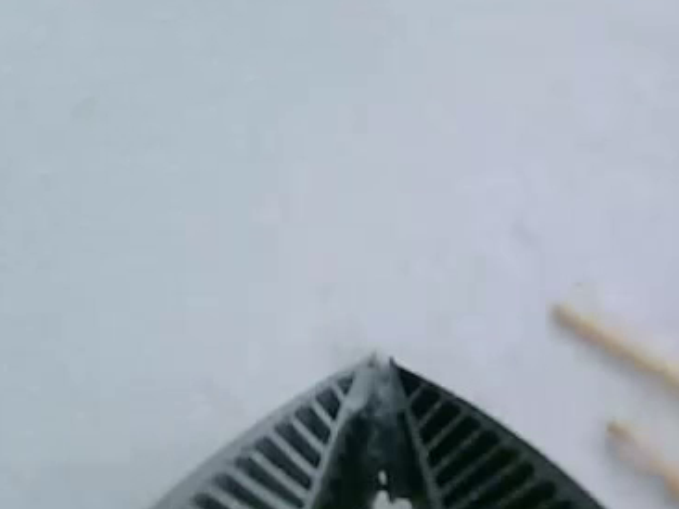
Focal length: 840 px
Of the spot at pixel 572,164 and the spot at pixel 522,495, the one sitting further away is the spot at pixel 572,164.
The estimated depth of the spot at pixel 93,470 from the camera is 0.255 meters.
From the lens, the spot at pixel 121,136 is about 0.352 meters away.
From where the picture was taken, the spot at pixel 453,82 is about 0.301 meters away.
Seen from the camera, the spot at pixel 375,6 lies at a depth of 0.345 meters.
Relative to the camera, the spot at pixel 26,203 sits at a depth of 0.346 meters.
